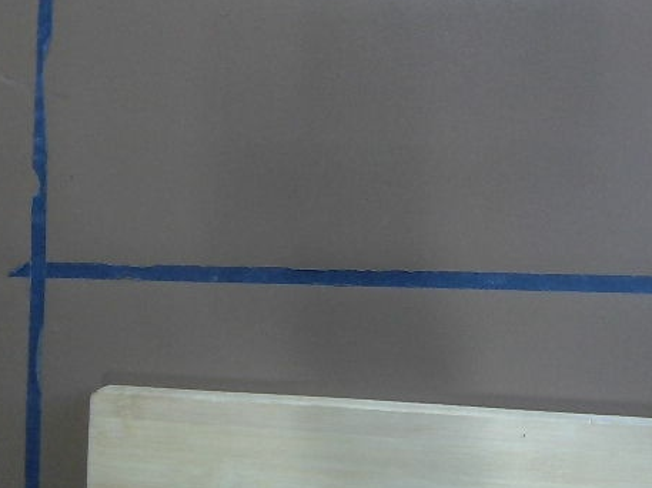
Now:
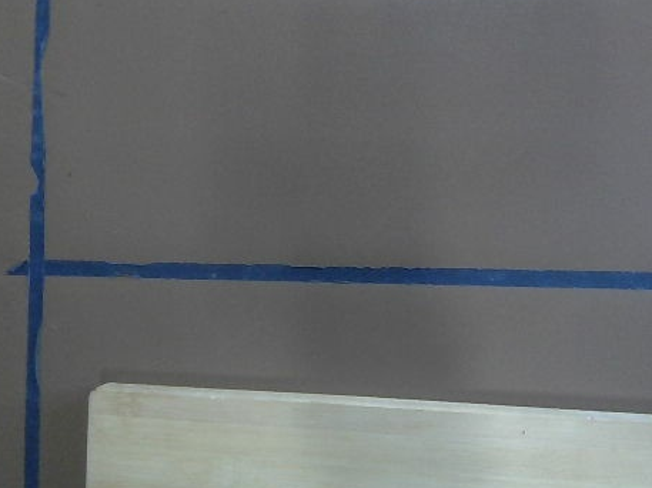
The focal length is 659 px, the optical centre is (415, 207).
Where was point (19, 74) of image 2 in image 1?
[21, 77]
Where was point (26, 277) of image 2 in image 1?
[27, 279]
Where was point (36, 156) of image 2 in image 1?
[38, 158]
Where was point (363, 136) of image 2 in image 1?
[364, 139]
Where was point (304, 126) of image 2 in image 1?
[306, 129]
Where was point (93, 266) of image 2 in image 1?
[94, 268]
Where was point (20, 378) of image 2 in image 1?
[21, 380]
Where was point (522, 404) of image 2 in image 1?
[523, 407]
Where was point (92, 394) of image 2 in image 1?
[93, 396]
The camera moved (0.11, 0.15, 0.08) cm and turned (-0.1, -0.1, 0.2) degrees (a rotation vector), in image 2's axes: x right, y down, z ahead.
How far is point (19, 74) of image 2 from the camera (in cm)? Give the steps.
In image 1: (21, 77)
Lens distortion: small
With the camera's turn undone = (21, 77) rotated by (0.1, 0.1, -0.2) degrees = (22, 77)
Disparity in x = 22 - 19 = 3 px, too small to triangulate
Estimated depth ≈ 41.2 cm
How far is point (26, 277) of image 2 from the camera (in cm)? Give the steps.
In image 1: (27, 279)
Lens distortion: small
With the camera's turn undone = (27, 279) rotated by (0.1, 0.1, -0.2) degrees = (29, 279)
Disparity in x = 29 - 26 = 3 px, too small to triangulate
Estimated depth ≈ 41.0 cm
